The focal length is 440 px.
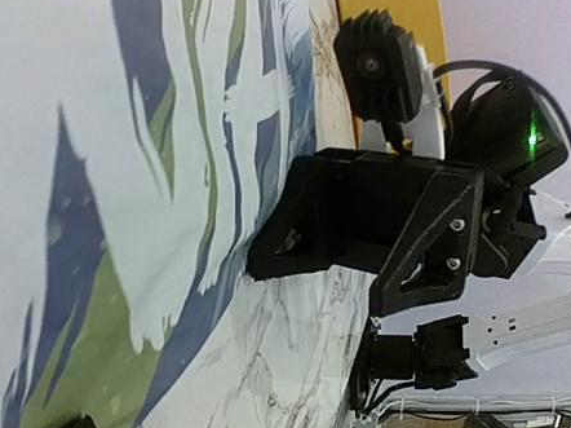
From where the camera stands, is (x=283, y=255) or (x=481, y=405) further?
(x=481, y=405)

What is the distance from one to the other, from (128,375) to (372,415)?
2.103 ft

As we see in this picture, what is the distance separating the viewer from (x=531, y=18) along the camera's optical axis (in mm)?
590

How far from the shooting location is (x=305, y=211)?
9.41 inches

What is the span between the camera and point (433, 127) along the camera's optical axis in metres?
0.223

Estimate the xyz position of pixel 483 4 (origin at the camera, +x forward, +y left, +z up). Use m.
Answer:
(0.609, -0.325, 0.343)

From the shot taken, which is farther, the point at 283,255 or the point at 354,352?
the point at 354,352

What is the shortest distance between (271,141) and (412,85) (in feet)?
0.244

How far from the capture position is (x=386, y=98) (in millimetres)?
205

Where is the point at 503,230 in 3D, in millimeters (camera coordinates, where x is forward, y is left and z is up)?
(296, -161, -12)

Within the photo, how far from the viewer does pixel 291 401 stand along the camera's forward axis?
0.257m

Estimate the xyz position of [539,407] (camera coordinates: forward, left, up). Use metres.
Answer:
(0.699, -0.501, -0.377)

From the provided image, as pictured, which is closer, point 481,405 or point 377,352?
point 377,352

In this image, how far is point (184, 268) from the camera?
0.142m

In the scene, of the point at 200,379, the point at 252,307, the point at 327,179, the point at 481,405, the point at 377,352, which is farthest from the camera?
the point at 481,405

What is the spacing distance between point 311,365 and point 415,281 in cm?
14.0

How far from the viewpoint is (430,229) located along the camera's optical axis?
18.1cm

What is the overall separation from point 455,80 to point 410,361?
0.418m

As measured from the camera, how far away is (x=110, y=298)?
4.18 inches

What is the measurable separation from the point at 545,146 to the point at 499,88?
4.8 cm

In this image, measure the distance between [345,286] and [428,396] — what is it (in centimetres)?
49.4

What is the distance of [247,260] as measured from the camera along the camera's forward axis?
0.200 metres

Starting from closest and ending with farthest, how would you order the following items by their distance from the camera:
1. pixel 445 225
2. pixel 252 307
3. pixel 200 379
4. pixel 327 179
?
pixel 200 379 → pixel 445 225 → pixel 252 307 → pixel 327 179
